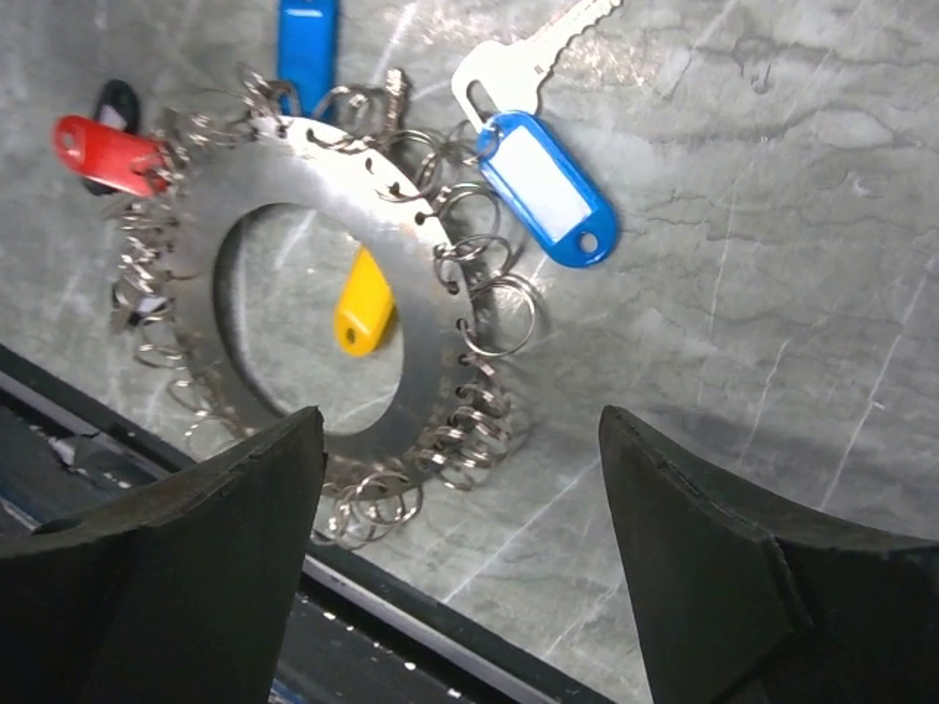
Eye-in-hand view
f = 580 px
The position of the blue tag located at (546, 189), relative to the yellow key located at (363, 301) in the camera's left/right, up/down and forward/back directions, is 6 cm right, 3 cm up and 4 cm back.
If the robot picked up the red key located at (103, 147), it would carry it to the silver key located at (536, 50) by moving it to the right in the frame.
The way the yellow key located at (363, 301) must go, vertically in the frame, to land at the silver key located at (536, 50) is up.
